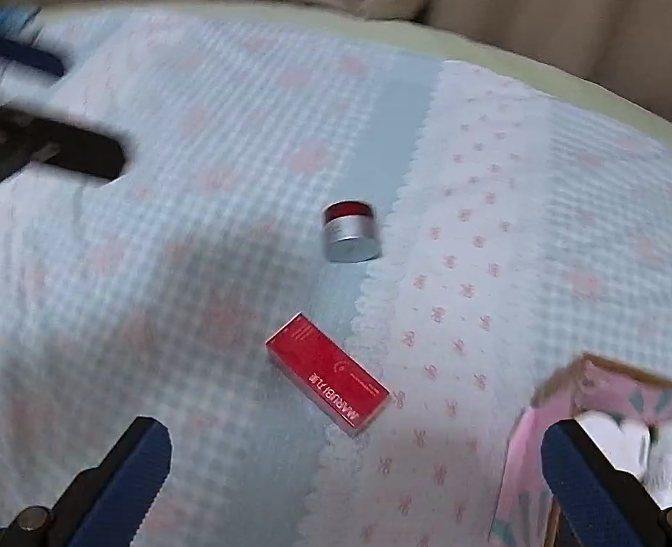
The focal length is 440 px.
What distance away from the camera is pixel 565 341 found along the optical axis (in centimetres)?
39.2

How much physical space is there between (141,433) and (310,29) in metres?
0.71

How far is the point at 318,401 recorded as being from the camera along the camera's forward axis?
1.143ft

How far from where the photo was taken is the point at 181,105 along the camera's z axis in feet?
1.81

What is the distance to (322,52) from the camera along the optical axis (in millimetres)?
611

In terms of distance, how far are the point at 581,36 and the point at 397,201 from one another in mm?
526

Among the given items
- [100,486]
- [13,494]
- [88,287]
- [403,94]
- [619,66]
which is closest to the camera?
[100,486]

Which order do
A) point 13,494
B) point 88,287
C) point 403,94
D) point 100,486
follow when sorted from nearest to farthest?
point 100,486 < point 13,494 < point 88,287 < point 403,94

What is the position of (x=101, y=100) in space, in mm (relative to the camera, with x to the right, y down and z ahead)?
(-359, -267, 568)

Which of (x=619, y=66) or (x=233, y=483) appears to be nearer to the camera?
(x=233, y=483)

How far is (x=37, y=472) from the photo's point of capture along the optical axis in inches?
12.17

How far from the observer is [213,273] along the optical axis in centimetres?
42.5

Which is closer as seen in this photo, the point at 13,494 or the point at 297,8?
the point at 13,494

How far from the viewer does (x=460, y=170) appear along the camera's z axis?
1.641ft

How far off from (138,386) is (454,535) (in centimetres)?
30.5

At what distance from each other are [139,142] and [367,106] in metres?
0.30

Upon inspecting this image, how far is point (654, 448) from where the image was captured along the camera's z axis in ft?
1.02

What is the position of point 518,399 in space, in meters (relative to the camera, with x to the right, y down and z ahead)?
(0.166, 0.113, 0.365)

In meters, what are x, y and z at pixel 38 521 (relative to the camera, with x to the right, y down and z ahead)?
(-0.058, 0.047, 0.060)

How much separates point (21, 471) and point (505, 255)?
1.764 feet

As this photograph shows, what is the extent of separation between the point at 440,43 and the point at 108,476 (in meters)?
0.74

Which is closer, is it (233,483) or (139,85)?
(233,483)

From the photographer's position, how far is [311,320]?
40.7 centimetres
